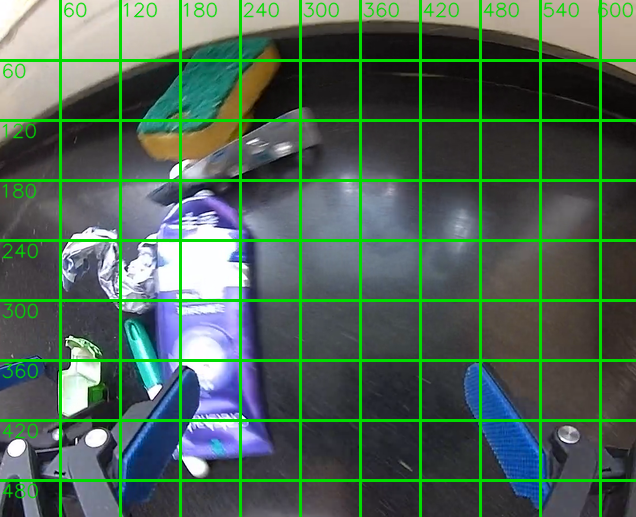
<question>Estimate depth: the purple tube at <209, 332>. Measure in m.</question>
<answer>0.202</answer>
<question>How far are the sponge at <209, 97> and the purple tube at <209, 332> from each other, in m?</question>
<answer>0.181</answer>
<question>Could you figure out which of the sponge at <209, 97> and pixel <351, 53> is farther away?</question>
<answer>pixel <351, 53></answer>
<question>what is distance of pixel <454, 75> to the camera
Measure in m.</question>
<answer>0.281</answer>
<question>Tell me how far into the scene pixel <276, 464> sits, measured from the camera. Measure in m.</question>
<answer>0.188</answer>
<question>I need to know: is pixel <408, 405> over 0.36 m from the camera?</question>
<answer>Nope</answer>
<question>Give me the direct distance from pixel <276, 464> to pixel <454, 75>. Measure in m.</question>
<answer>0.377</answer>
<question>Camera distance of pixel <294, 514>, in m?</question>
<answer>0.172</answer>
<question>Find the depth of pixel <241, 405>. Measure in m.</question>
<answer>0.192</answer>
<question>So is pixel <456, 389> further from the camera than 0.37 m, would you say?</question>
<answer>Nope</answer>
